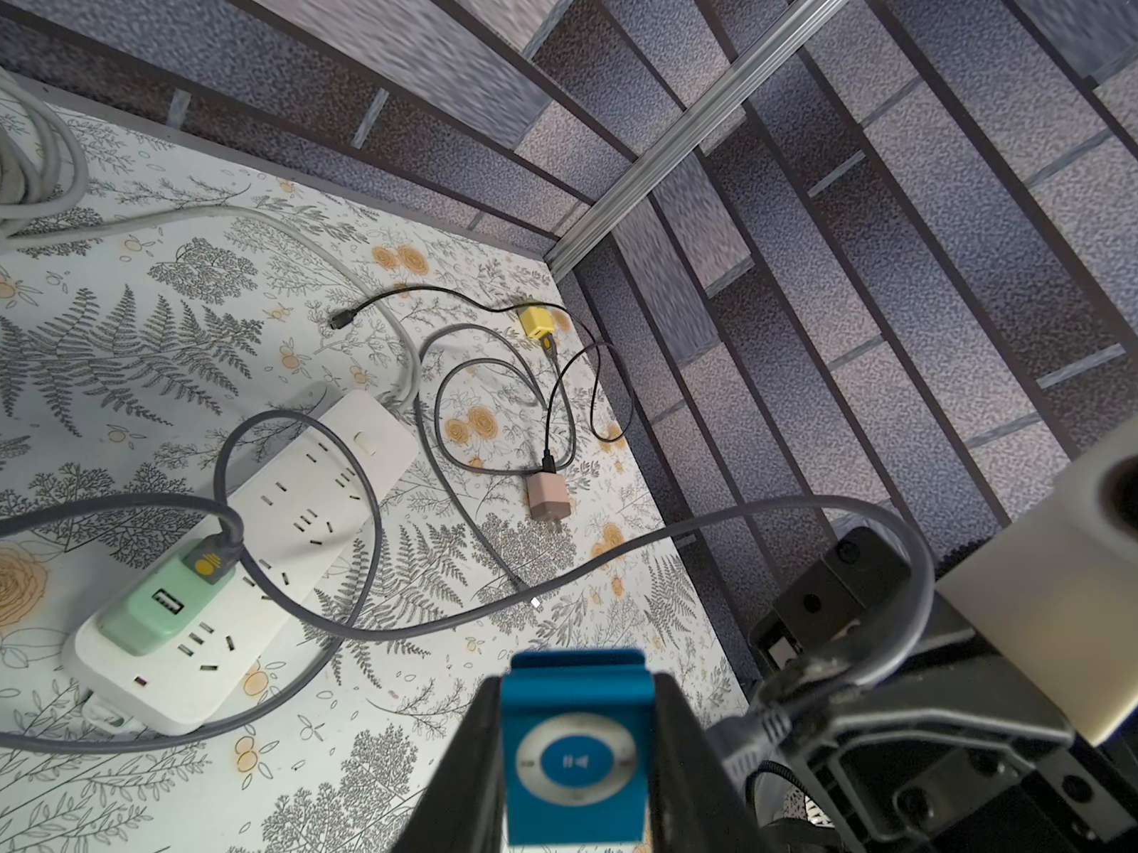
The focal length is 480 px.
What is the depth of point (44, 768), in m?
0.21
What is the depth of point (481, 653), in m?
0.40
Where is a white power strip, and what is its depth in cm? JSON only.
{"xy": [301, 505], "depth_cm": 31.7}
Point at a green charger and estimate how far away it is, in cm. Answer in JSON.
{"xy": [177, 591], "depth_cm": 21.5}
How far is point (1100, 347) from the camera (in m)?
0.49
